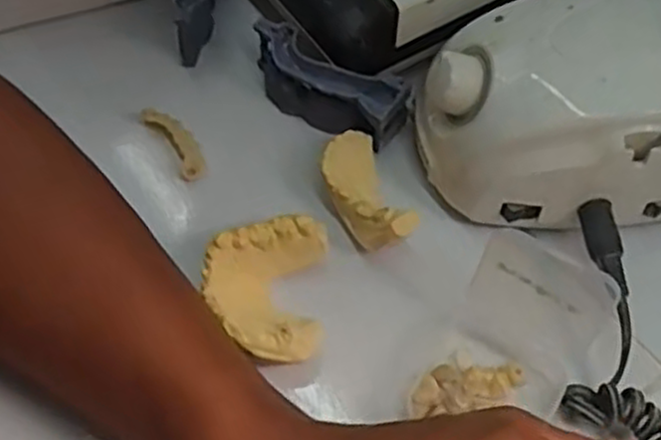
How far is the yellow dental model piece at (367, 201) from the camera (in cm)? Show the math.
Edge pixels: (331, 138), (394, 243)
True size ≈ 5.8 cm
Apparent size = sqrt((394 - 331)^2 + (243 - 138)^2) = 122 px
Focal length ≈ 770 px
Depth = focal length * true size / apparent size = 770 * 5.8 / 122 = 36.6 cm
